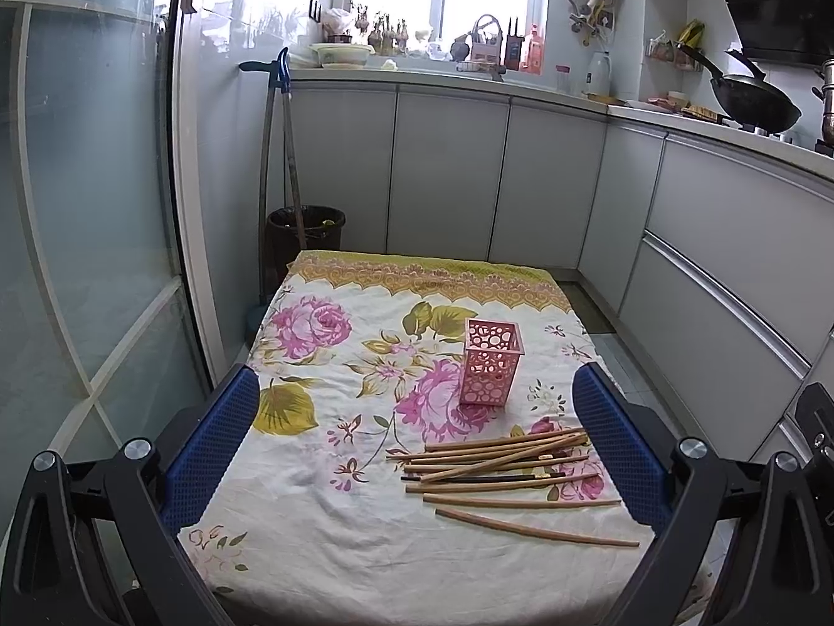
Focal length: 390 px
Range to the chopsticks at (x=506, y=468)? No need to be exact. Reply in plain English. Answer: 40 cm, roughly.
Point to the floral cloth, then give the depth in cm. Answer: (x=306, y=541), 29 cm
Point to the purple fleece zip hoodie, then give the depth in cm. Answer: No purple fleece zip hoodie in view, so I can't say.
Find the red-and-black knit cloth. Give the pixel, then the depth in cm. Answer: I don't see the red-and-black knit cloth anywhere in the frame.
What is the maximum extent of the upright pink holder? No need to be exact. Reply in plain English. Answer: 12 cm, roughly.
